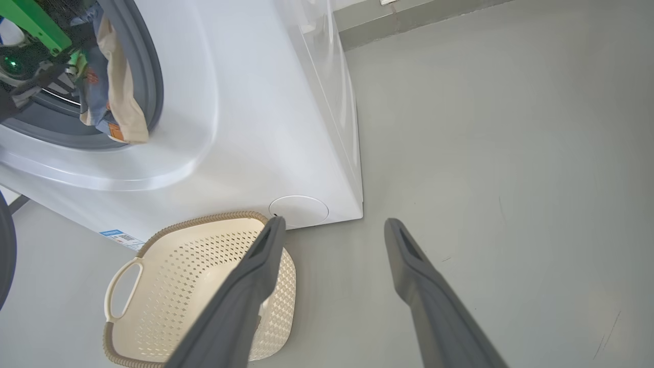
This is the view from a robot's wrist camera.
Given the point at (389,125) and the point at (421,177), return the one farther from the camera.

the point at (389,125)

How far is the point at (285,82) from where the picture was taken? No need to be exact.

10 in

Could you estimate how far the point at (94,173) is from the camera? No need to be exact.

15 in

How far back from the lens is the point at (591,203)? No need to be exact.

13 in

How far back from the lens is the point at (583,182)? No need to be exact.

14 in

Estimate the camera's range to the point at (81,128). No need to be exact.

13 in

